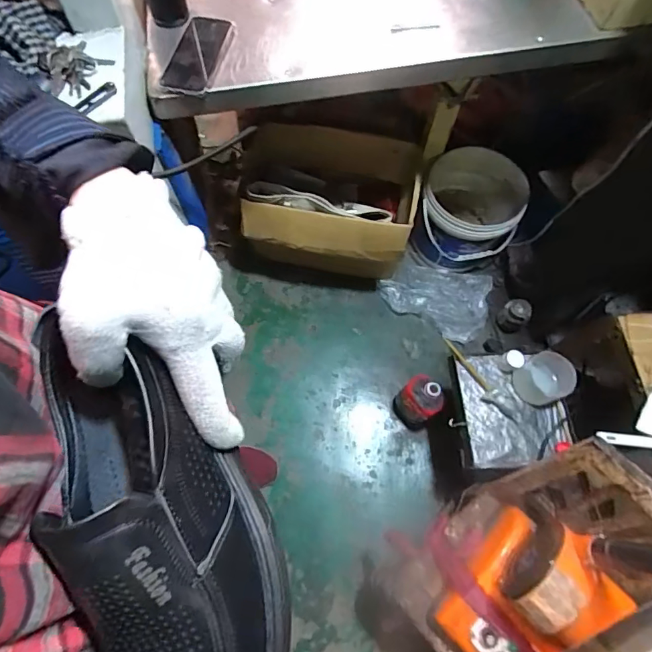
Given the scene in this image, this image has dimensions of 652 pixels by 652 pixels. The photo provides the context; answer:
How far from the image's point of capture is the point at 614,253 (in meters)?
1.057

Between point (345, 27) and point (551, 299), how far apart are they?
2.856ft

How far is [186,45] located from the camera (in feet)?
2.368

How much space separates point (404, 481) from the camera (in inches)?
48.01

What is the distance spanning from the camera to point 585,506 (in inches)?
32.72

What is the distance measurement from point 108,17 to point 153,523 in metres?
0.693

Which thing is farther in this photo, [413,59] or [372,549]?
[372,549]

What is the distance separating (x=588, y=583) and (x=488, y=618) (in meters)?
0.189

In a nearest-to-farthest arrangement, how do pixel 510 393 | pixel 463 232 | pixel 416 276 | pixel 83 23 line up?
pixel 83 23 < pixel 510 393 < pixel 463 232 < pixel 416 276

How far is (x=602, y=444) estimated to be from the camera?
71.5 centimetres

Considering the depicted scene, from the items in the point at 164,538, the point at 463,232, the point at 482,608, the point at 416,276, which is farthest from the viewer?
the point at 416,276

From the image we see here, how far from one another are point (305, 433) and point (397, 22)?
38.11 inches

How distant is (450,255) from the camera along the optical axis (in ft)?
4.339

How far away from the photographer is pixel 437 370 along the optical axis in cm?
132.0

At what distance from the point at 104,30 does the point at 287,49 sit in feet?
0.912

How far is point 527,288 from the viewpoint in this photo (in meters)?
1.246

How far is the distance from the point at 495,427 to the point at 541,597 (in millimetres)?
368

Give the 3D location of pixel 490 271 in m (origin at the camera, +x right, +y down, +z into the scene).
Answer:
(0.515, -0.183, 1.459)

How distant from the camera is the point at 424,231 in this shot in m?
1.299

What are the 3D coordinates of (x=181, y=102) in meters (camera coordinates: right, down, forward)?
(-0.229, -0.355, 0.671)

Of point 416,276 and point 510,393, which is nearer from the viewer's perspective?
point 510,393

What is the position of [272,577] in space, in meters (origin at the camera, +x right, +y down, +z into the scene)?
(-0.032, 0.144, 0.282)
